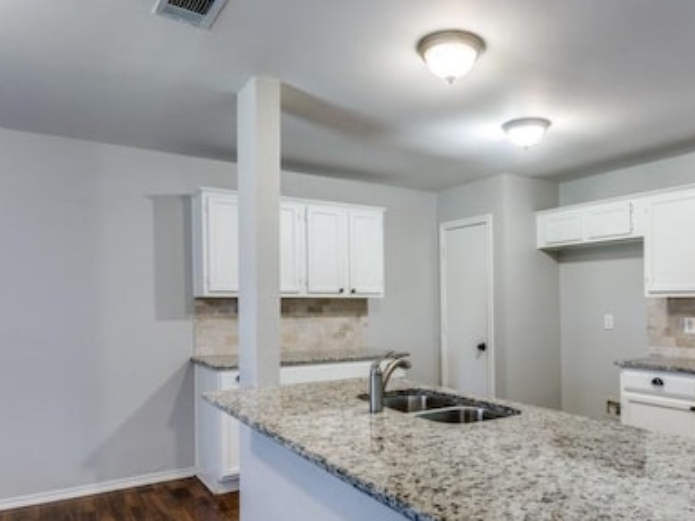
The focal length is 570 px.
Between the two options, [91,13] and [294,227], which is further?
[294,227]

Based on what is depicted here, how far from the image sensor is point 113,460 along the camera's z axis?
4.11 meters

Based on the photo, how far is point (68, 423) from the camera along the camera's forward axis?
4.01 metres

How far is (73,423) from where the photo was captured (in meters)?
4.03

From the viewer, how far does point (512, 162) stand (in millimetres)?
4364

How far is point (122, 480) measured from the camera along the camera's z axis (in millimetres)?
4119

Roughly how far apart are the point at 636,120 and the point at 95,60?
9.65 feet

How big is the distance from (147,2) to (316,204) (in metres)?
2.30

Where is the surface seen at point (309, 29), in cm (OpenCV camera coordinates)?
(-14, -95, 244)

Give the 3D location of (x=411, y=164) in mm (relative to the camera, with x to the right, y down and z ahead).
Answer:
(519, -751, 4488)

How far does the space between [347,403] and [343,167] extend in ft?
8.90

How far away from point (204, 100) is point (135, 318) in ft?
5.69

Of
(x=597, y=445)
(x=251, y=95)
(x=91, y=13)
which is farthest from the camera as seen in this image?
(x=251, y=95)

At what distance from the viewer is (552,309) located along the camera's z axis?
4.84 m

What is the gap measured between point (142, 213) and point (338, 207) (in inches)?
55.1

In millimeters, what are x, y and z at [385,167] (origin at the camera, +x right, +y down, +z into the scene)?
(329, -740, 4630)

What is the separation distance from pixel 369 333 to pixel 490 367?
3.65 feet

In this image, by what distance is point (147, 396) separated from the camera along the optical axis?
4.23 metres

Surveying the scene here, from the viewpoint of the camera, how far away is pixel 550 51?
8.12 feet

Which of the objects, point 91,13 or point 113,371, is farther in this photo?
point 113,371

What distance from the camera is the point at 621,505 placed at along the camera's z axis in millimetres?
1072

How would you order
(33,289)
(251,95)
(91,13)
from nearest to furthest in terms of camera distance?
(91,13), (251,95), (33,289)

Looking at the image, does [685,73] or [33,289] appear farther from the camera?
[33,289]
